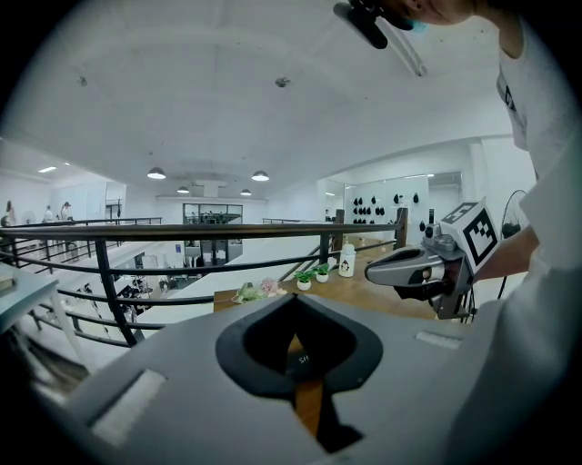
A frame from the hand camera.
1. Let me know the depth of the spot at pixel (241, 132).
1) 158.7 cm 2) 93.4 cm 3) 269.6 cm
3)
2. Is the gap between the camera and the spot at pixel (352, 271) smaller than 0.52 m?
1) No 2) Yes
1)
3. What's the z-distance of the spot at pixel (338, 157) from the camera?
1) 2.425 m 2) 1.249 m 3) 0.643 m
1)
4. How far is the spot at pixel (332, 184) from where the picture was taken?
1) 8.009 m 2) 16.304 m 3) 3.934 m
3)
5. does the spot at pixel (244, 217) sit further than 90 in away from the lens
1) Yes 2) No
1)
